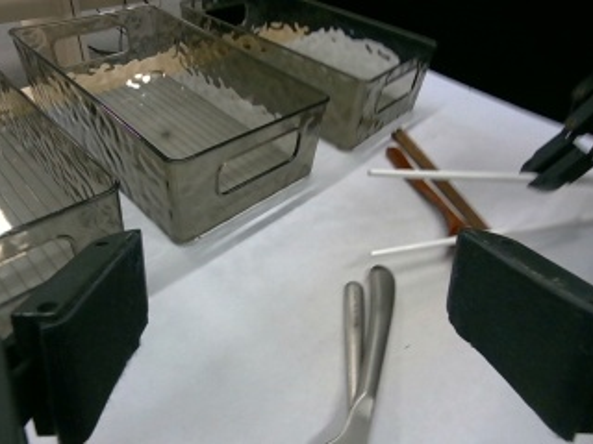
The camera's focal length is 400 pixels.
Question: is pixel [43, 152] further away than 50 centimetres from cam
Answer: No.

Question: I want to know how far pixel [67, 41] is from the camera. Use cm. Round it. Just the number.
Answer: 39

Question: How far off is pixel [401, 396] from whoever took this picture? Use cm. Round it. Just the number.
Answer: 24

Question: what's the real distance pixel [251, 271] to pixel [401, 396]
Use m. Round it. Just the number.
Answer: 0.12

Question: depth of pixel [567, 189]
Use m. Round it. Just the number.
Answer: 0.42

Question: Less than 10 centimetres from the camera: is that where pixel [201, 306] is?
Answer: No.

